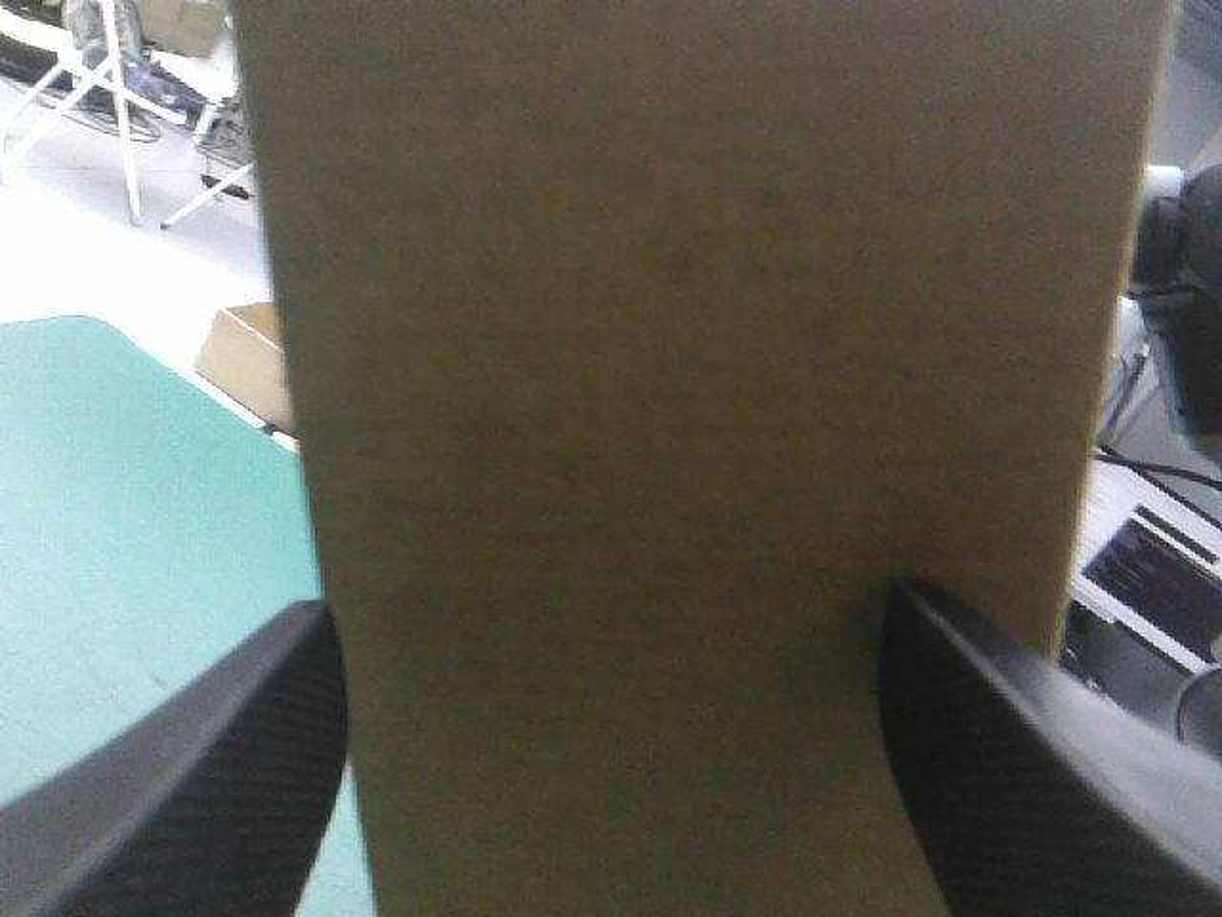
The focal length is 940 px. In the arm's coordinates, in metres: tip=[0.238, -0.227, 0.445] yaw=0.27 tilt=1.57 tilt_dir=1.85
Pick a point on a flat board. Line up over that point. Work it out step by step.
Flat board: pixel (707, 421)
Going straight down, the gripper lands at: (616, 659)
Error right in the picture ≈ -0.007 m, ignoring height (the point only appears right of the landing spot because of the viewpoint)
Error up in the picture ≈ 0.003 m
Picture right, in the arm's axes = (cos(yaw), sin(yaw)) = (cos(0.27), sin(0.27)) = (0.964, 0.267)
Picture up, in the arm's axes = (-sin(yaw), cos(yaw)) = (-0.267, 0.964)
Move = error right × picture right + error up × picture up = -0.007 × (0.964, 0.267) + 0.003 × (-0.267, 0.964) = (-0.008, 0.001) m
New position = tip + move = (0.238, -0.227) + (-0.008, 0.001) = (0.230, -0.226) m
Distance to move = √((-0.008)² + 0.001²) = 0.008 m
Lined up already (within 0.02 m)? 0.008 < 0.02, so yes
